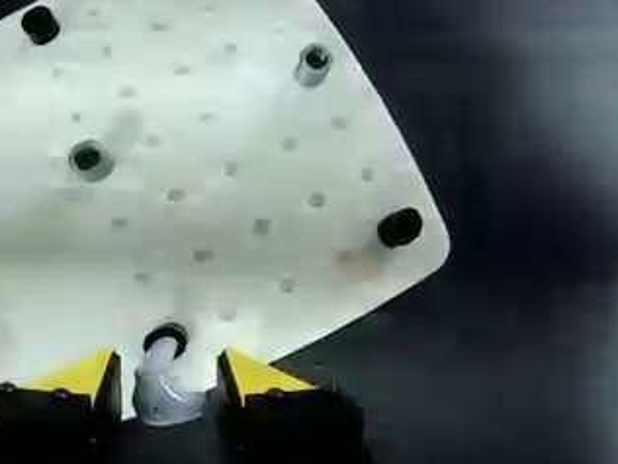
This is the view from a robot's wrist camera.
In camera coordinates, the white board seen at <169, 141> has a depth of 12.4 centimeters.
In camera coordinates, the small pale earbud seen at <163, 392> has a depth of 8.7 centimeters.
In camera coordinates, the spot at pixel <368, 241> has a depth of 13.6 centimeters.
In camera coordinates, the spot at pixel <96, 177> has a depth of 11.5 centimeters.
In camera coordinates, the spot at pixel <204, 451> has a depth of 12.1 centimeters.
